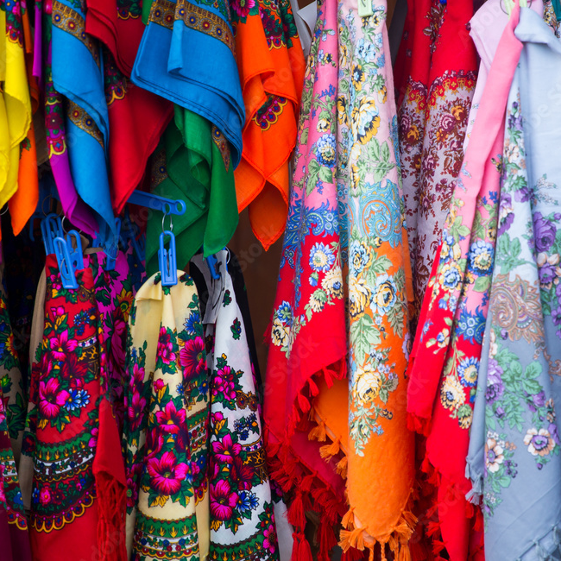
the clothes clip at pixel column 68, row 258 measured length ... 2.5 in
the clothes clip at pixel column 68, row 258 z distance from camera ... 38.5 in
